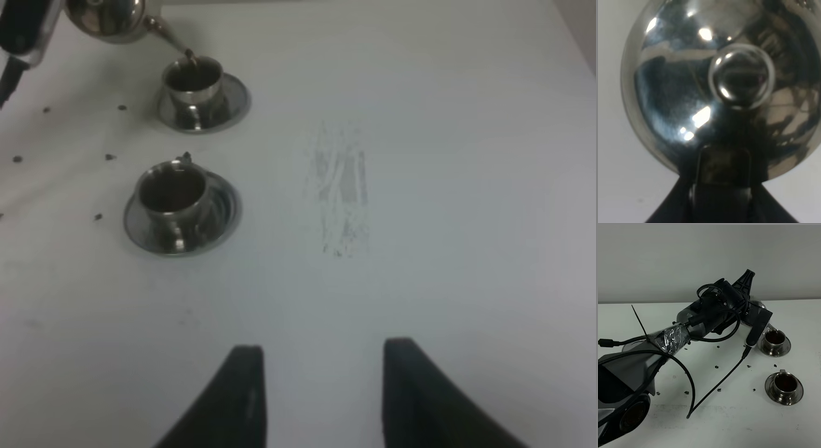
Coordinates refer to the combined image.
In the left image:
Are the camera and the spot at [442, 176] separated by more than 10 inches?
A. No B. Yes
B. Yes
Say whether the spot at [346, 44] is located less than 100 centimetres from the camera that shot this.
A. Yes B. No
A. Yes
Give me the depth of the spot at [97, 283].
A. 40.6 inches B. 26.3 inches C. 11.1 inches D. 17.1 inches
D. 17.1 inches
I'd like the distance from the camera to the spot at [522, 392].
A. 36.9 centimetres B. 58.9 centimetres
A. 36.9 centimetres
